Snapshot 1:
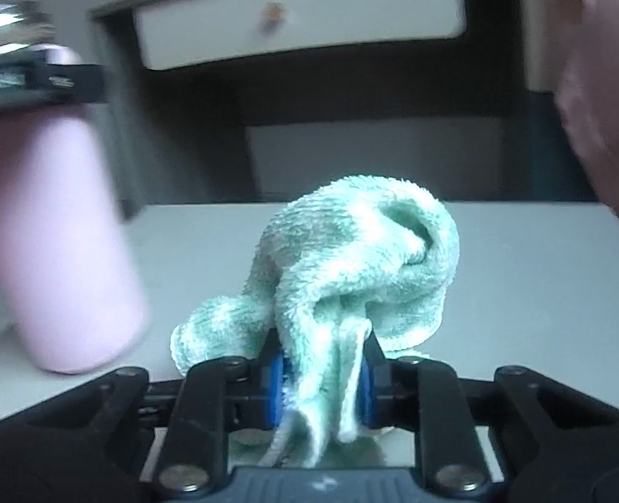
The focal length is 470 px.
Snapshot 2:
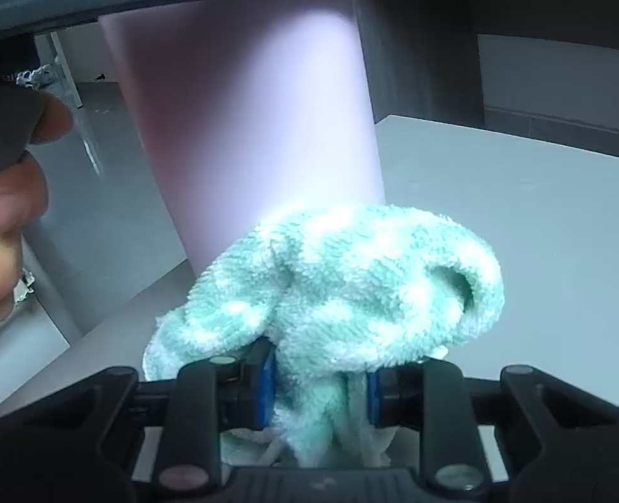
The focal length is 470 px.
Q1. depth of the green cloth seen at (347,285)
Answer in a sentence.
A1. The depth is 4.2 in.

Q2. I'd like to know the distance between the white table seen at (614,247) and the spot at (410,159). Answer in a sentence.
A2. It comes to 6.0 in.

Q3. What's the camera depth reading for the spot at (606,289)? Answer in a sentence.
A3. Its depth is about 7.2 in.

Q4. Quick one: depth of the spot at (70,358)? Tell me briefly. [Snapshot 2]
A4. Looks like 8.9 in.

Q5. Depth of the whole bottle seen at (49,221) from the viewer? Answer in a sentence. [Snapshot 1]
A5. Its depth is about 8.0 in.

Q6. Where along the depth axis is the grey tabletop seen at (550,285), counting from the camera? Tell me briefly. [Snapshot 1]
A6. 10.3 in or so.

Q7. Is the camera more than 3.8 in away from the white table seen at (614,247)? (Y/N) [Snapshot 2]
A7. Y

